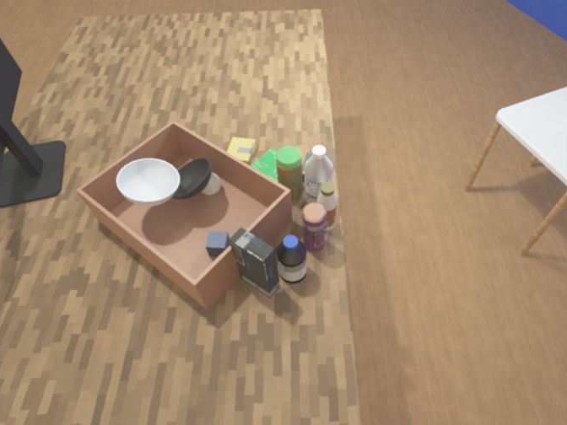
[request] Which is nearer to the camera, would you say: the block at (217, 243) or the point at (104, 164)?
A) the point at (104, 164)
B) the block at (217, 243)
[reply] B)
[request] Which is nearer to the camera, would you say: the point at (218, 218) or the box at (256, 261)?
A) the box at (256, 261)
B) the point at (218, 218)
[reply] A)
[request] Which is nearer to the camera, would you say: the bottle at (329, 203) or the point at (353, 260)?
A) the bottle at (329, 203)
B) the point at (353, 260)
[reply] A)
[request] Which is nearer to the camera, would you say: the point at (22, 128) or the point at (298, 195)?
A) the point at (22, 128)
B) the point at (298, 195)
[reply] B)
